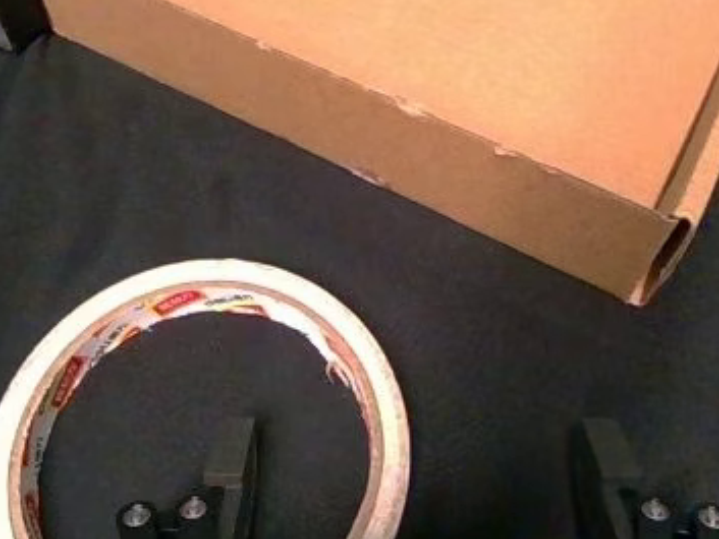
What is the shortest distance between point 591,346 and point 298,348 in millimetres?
73

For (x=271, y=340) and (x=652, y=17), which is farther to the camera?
(x=652, y=17)

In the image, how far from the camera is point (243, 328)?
20.3 centimetres

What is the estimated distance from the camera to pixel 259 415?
0.630 ft

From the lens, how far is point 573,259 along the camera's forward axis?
0.20 metres

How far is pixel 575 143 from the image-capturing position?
0.23m

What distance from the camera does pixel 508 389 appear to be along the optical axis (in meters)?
0.19

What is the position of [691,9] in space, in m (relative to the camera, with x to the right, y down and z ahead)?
(0.112, -0.088, 0.259)

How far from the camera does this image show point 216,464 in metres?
0.17

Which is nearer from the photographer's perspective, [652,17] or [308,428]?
[308,428]

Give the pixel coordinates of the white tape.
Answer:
(192,458)

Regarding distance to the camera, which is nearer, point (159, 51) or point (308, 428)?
point (308, 428)

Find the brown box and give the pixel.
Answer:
(347,121)

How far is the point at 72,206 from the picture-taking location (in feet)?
0.73

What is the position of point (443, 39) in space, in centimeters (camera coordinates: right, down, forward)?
(2.7, -7.4, 25.1)

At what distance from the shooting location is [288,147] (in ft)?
0.76

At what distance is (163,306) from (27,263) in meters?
0.04

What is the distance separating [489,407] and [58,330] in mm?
104

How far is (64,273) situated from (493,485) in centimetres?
12.0
